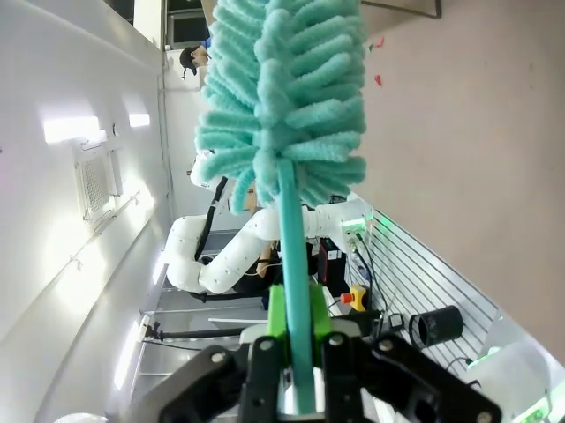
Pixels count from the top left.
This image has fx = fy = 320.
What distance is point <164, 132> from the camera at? About 569.6 centimetres.
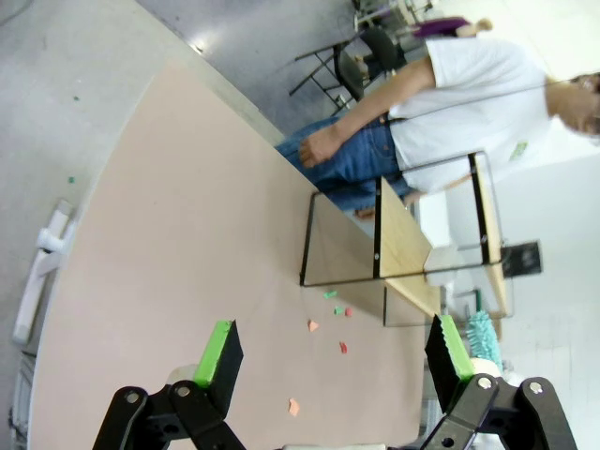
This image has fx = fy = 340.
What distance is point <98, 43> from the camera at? About 119.5 centimetres.
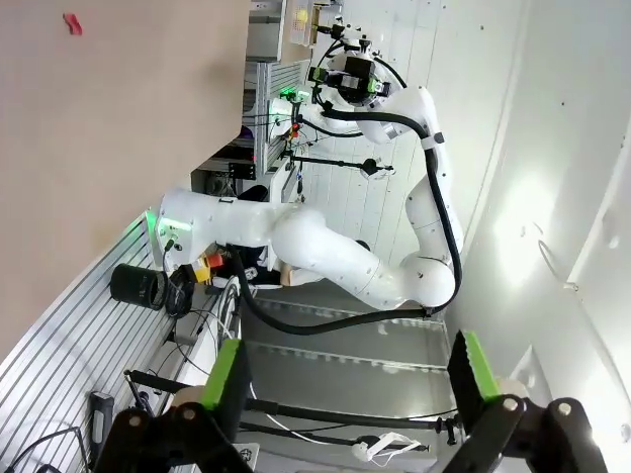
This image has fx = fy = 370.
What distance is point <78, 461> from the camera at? About 50.9 centimetres.
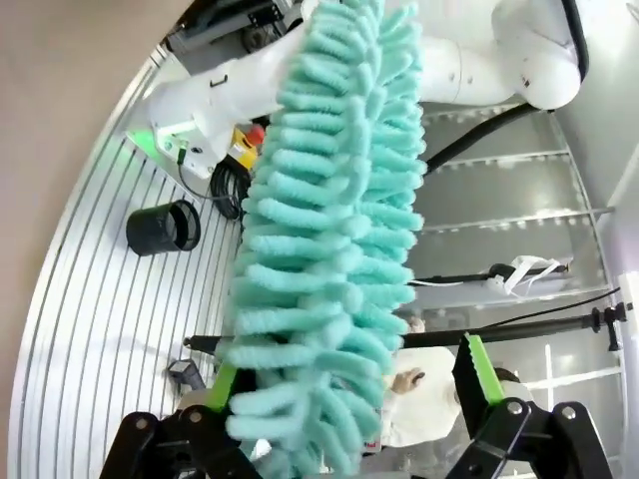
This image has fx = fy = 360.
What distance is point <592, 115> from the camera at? About 202.5 centimetres.
